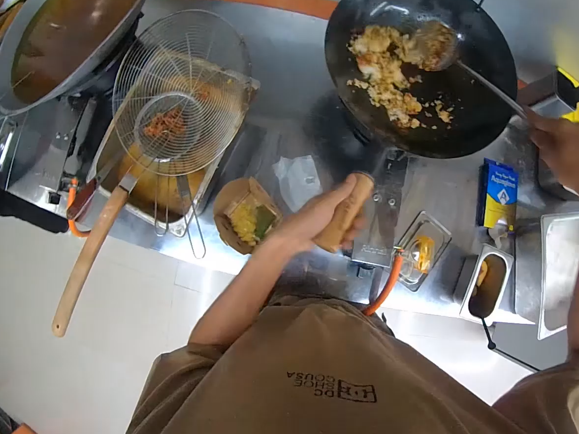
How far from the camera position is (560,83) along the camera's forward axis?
0.439 meters

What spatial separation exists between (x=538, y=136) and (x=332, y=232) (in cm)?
32.1

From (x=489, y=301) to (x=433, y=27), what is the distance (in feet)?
2.061

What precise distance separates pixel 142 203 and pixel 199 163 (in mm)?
150

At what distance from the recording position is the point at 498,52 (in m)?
0.431

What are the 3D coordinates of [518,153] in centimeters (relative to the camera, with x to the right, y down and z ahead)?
(66.4, -19.1, 68.6)

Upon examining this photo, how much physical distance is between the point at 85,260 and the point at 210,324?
283 mm

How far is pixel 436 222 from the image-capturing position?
0.672 m

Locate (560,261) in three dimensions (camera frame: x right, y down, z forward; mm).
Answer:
(821, 144, 639)

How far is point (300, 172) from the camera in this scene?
0.628 metres

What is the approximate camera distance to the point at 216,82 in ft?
1.756

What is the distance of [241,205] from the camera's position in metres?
0.633

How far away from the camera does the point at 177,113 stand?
22.25 inches

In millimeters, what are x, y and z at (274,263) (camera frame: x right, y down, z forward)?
(-22, 66, 422)

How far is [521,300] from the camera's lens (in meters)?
0.625

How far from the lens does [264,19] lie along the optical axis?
674 mm

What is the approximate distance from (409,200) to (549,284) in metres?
0.560

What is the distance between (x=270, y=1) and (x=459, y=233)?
86.6 cm
